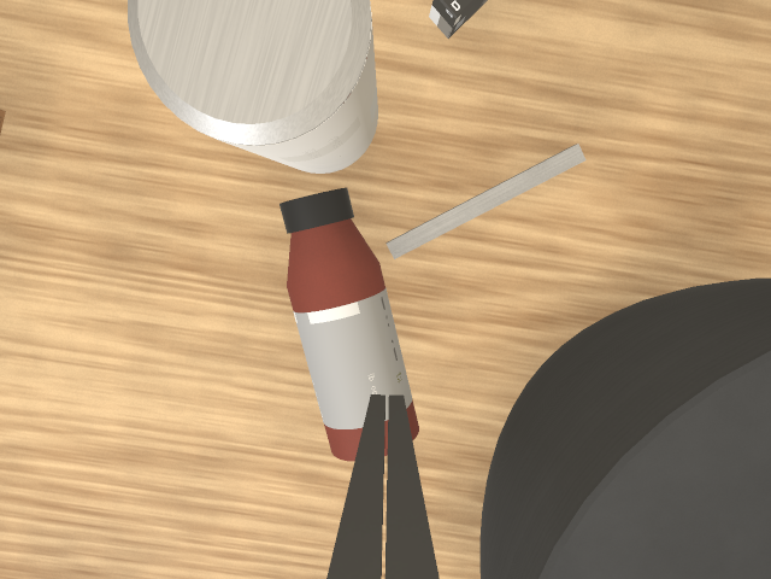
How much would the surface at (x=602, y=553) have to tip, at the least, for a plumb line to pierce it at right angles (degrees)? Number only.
0
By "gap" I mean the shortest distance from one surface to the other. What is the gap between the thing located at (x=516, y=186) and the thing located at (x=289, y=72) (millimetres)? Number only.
39
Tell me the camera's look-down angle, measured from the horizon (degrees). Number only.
81
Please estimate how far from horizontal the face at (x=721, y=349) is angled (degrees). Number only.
90
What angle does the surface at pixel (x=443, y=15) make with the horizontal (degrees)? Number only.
89
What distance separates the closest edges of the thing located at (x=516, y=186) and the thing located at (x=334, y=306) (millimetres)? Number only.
10
